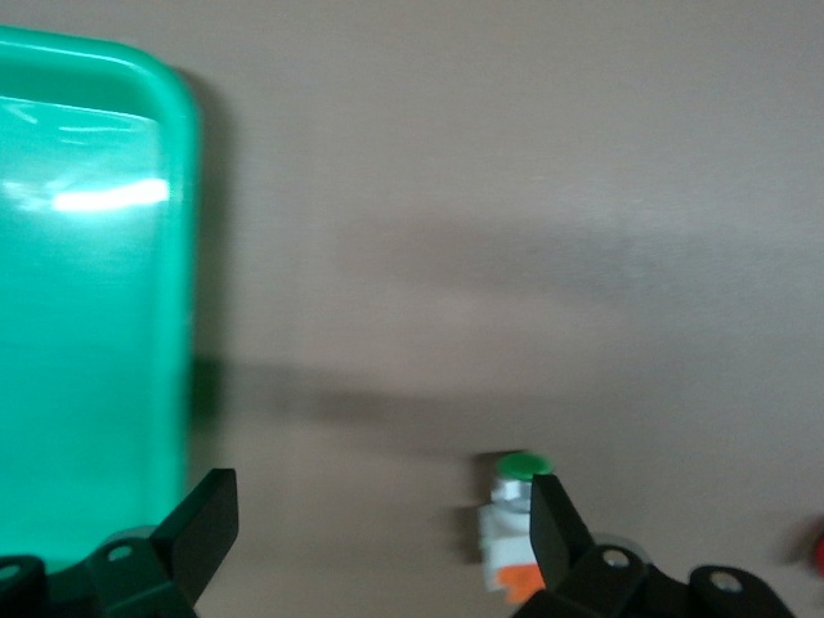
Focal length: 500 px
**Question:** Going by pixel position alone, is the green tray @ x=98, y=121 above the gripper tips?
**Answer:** Yes.

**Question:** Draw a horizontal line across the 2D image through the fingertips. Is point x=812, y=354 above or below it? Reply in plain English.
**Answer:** In the 2D image, point x=812, y=354 is above the fingertips.

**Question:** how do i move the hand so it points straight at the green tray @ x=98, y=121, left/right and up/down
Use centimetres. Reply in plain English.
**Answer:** Centering the claw on the green tray means moving it 12 centimeters to the left and 14 centimeters up.

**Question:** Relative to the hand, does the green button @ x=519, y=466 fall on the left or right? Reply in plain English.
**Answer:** Horizontally, the green button @ x=519, y=466 is offset from the gripper to the right.

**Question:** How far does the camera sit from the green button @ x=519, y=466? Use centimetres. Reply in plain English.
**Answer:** Relative to the camera, the green button @ x=519, y=466 sits at a depth of 23 centimeters.

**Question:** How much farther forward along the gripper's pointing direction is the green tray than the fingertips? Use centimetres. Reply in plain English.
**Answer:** The forward distance from the fingertips along the gripper's pointing direction to the green tray is 5 centimeters.

